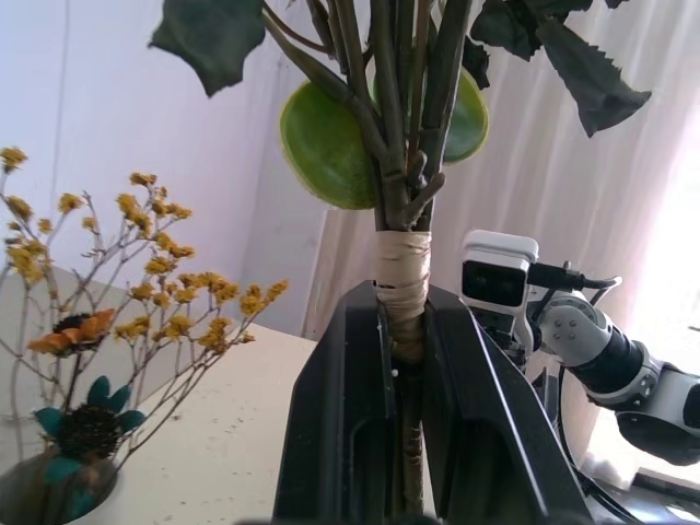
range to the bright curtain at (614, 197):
108 cm
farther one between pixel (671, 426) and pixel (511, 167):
Pixel (511, 167)
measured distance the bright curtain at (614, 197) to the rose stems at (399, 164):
121 cm
